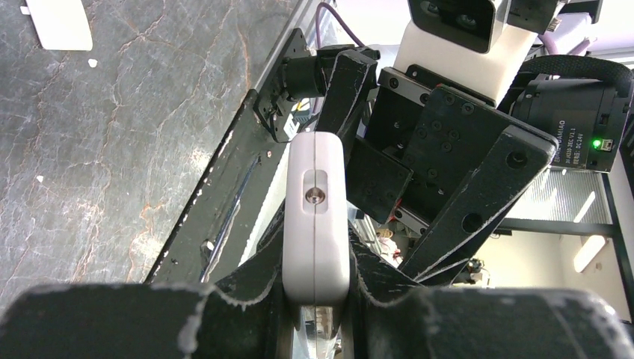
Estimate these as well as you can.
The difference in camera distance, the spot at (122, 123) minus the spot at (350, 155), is 7.9 cm.
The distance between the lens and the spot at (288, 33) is 53.4 cm.
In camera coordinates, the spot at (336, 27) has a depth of 71.5 cm.
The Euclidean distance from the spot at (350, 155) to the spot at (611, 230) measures 448.6 cm.
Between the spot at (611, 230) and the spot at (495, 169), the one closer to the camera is the spot at (495, 169).
